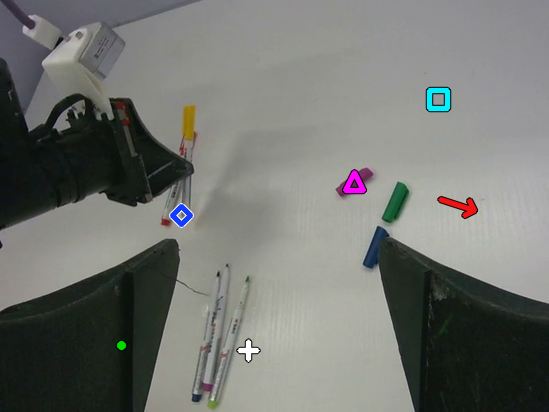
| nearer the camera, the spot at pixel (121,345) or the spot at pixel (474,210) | The spot at pixel (121,345). |
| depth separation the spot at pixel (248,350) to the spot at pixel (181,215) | 96 millimetres. |
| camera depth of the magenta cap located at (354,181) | 361 millimetres. |
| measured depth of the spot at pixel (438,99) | 367 millimetres. |
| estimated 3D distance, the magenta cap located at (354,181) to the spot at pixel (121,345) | 301 millimetres. |
